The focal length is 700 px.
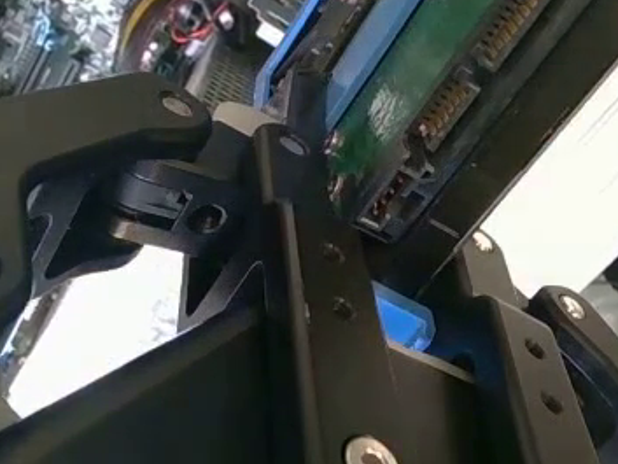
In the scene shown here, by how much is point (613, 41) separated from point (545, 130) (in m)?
0.017

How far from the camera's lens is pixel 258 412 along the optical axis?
0.252 feet

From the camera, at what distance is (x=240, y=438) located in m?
0.074

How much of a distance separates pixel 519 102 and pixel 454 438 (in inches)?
2.01

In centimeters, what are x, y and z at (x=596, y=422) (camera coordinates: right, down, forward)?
(4.5, 2.9, 11.0)

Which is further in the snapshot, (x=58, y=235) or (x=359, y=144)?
(x=359, y=144)

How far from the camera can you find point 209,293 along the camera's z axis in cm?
11.1

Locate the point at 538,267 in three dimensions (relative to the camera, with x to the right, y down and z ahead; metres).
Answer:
(0.193, 0.029, 0.583)

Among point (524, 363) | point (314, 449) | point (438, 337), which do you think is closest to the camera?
point (314, 449)

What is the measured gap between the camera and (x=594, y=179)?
54.1 cm

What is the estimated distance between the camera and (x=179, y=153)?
0.103 meters

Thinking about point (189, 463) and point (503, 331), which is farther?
point (503, 331)

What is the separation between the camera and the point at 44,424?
66 mm

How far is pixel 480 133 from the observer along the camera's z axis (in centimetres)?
11.0

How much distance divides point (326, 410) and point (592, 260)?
0.570 metres

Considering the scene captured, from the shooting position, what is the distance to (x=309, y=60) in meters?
0.164

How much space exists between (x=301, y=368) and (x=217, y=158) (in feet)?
0.152

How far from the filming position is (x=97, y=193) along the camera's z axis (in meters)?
0.102

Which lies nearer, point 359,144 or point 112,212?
point 112,212

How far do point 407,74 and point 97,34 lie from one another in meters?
0.367

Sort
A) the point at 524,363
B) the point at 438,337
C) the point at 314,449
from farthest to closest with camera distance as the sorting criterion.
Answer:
the point at 438,337, the point at 524,363, the point at 314,449

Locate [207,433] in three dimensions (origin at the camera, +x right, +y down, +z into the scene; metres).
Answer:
(-0.010, 0.020, 0.072)
